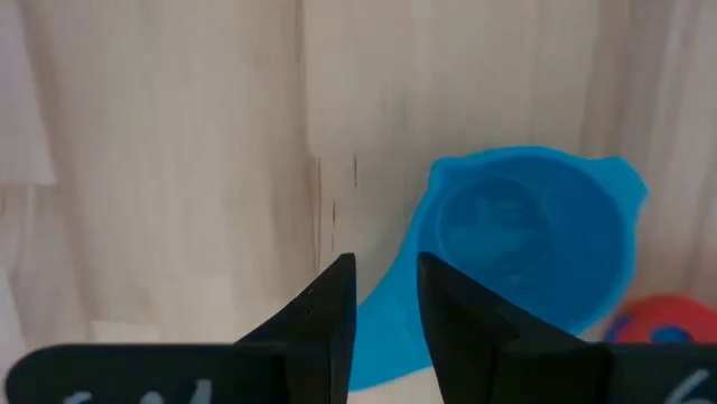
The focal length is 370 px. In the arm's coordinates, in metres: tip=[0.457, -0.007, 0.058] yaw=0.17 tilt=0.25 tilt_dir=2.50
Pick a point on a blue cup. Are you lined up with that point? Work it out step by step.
Blue cup: pixel (524, 244)
Spot straight below the gripper: (400, 224)
Offset right in the picture ≈ 0.051 m
Offset up in the picture ≈ -0.005 m
Picture right, in the arm's axes = (cos(yaw), sin(yaw)) = (cos(0.17), sin(0.17)) = (0.986, 0.169)
Picture up, in the arm's axes = (-sin(yaw), cos(yaw)) = (-0.169, 0.986)
Move = offset right × picture right + offset up × picture up = 0.051 × (0.986, 0.169) + (-0.005) × (-0.169, 0.986) = (0.051, 0.004) m
New position = tip + move = (0.457, -0.007) + (0.051, 0.004) = (0.508, -0.003) m
Length of the move = √(0.051² + 0.004²) = 0.051 m
Lined up (within 0.02 m)? 0.051 ≥ 0.02, so no
